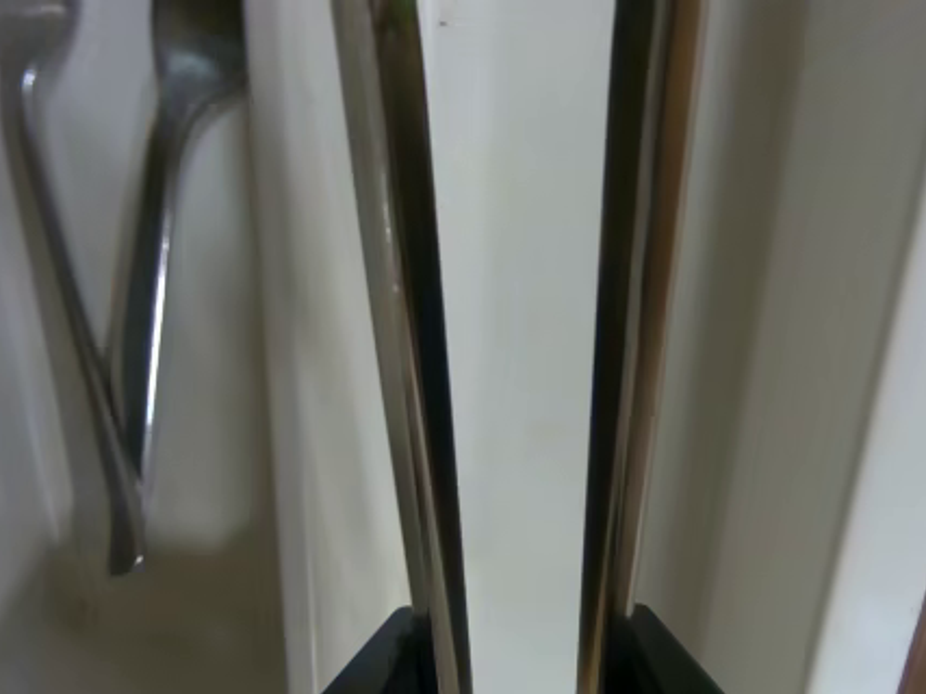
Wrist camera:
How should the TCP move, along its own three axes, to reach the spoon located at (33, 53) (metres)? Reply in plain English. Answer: In gripper coordinates, the offset from the fingertips to the spoon located at (33, 53) is 0.107 m left, 0.072 m up and 0.097 m forward.
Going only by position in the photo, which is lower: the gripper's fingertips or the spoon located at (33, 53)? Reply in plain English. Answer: In the photo, the gripper's fingertips appear lower than the spoon located at (33, 53).
